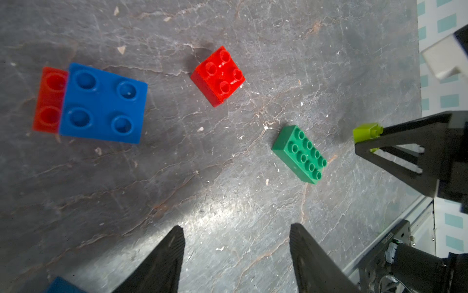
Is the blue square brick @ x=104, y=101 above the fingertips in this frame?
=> Yes.
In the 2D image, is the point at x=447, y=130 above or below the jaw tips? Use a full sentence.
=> The point at x=447, y=130 appears above the jaw tips in the 2D image.
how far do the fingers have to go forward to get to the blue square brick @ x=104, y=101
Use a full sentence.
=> The forward offset of the blue square brick @ x=104, y=101 from the gripper's fingertips along the approach axis is 1.7 cm.
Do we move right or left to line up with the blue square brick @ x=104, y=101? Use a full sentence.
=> Compared with the jaws, the blue square brick @ x=104, y=101 is off to the left.
